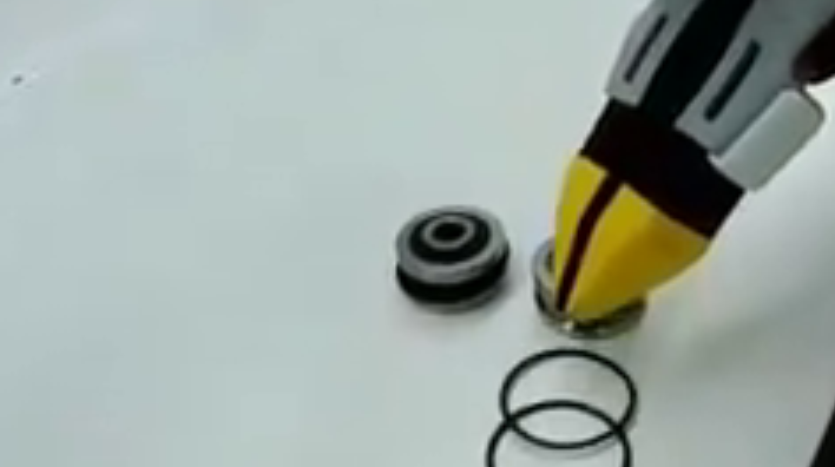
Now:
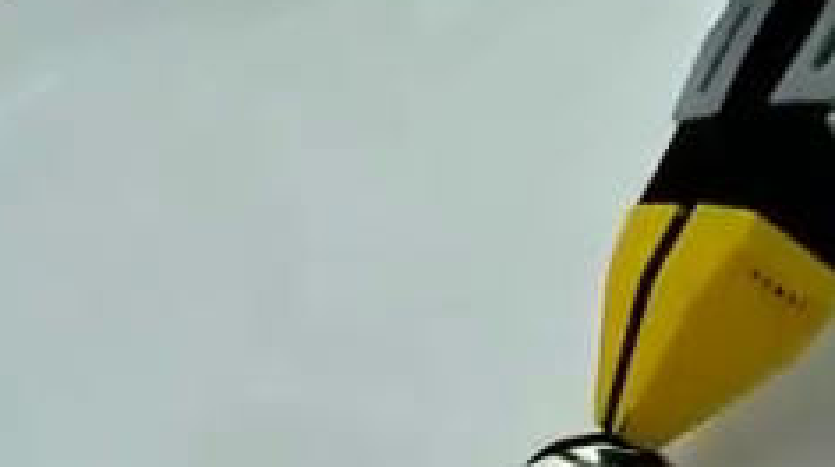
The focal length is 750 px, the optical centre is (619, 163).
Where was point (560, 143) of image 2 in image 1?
[540, 55]
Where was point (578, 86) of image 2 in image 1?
[569, 20]
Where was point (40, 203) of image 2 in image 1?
[201, 67]
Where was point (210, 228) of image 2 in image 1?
[314, 87]
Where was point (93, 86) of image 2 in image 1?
out of view
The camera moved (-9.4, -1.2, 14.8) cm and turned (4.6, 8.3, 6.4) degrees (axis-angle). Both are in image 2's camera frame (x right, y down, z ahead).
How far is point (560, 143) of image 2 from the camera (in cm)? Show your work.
Same point in image 1: (540, 55)
Lens distortion: small
Without the rotation = (540, 55) rotated by (-4.6, -8.3, -6.4) degrees = (420, 130)
Disparity in x = 420 − 560 = -140 px
Pixels from centre = 420 − 619 = -199 px
Depth = (focal length × move right − pixels from centre × move ahead) ÷ disparity = (750 × (-9.4) − (-199) × 14.8) ÷ (-140) = (-7050 − (-2945.2)) ÷ (-140) = -4104.8 ÷ (-140) = 29.3 cm
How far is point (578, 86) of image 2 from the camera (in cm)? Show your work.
Same point in image 1: (569, 20)
Lens distortion: small
Without the rotation = (569, 20) rotated by (-4.6, -8.3, -6.4) degrees = (447, 92)
Disparity in x = 447 − 578 = -131 px
Pixels from centre = 447 − 619 = -172 px
Depth = (focal length × move right − pixels from centre × move ahead) ÷ disparity = (750 × (-9.4) − (-172) × 14.8) ÷ (-131) = (-7050 − (-2545.6)) ÷ (-131) = -4504.4 ÷ (-131) = 34.4 cm
